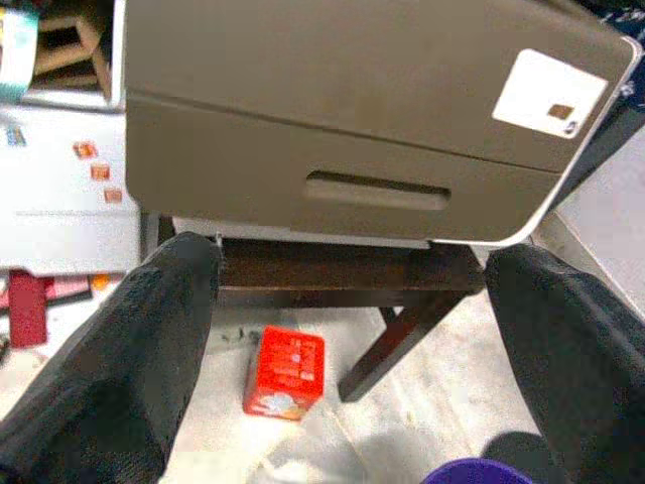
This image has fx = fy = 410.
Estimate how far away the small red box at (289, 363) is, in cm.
73.1
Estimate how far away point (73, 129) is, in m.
0.418
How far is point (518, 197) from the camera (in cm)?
33.5
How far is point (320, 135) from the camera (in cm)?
26.2
